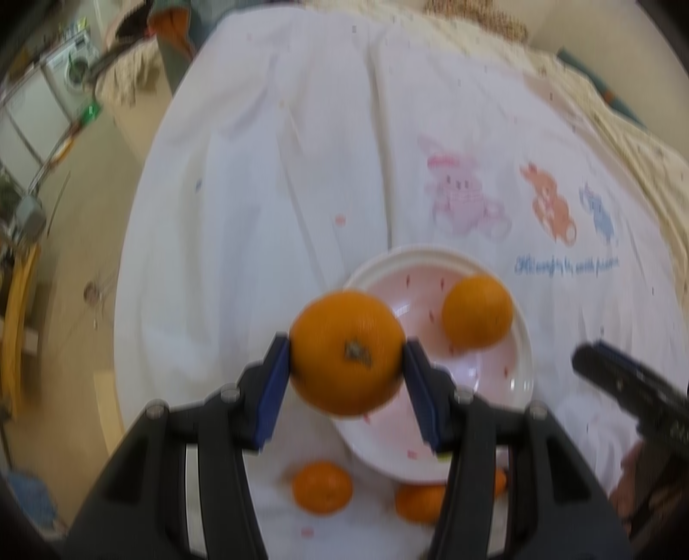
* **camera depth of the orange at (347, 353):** 101 mm.
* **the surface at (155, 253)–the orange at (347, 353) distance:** 202 mm.
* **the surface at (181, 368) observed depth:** 156 mm.
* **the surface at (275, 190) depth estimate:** 239 mm.
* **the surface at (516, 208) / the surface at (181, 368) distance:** 391 mm.
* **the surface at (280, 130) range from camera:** 268 mm.
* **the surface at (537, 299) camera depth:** 237 mm.
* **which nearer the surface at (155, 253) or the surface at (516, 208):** The surface at (155, 253).
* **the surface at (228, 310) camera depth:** 180 mm.
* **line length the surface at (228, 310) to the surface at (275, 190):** 124 mm.
